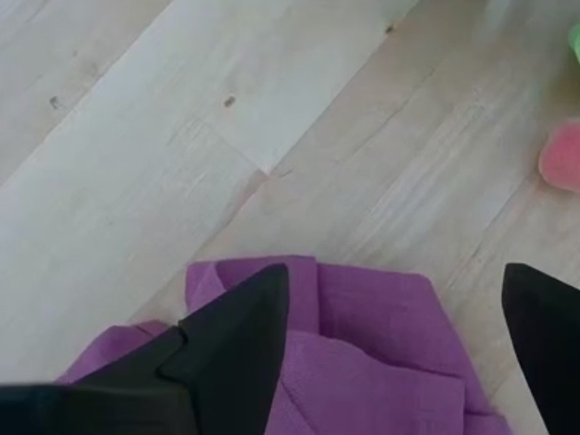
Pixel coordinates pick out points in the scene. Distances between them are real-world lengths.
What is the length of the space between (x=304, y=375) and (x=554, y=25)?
19.9 cm

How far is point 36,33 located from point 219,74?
0.306 ft

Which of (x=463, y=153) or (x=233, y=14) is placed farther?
(x=233, y=14)

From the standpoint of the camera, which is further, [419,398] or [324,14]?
[324,14]

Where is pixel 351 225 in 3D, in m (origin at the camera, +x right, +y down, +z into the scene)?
(0.029, 0.004, 0.218)

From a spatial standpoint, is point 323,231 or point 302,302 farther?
point 323,231

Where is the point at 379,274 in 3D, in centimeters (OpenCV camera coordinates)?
(3.7, 2.3, 19.5)

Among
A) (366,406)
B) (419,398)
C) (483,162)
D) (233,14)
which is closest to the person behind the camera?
(366,406)

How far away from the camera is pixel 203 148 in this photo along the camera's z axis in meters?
0.232

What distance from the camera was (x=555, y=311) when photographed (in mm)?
77

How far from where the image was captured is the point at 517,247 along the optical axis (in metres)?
0.207

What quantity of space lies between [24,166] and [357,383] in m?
0.185

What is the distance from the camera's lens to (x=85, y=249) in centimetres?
23.4

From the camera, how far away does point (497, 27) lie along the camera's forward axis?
8.61 inches

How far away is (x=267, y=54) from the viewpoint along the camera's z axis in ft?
0.763

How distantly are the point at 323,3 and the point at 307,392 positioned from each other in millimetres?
179

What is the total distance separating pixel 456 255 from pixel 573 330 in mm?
141

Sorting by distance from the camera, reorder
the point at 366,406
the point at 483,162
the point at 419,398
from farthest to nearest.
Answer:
the point at 483,162, the point at 419,398, the point at 366,406

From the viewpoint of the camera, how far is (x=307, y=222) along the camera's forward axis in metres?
0.221

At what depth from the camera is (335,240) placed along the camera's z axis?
0.717ft

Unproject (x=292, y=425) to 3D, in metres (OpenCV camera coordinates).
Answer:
(0.001, 0.062, 0.145)

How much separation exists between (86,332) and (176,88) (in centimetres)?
11.9

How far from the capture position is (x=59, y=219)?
9.33 inches
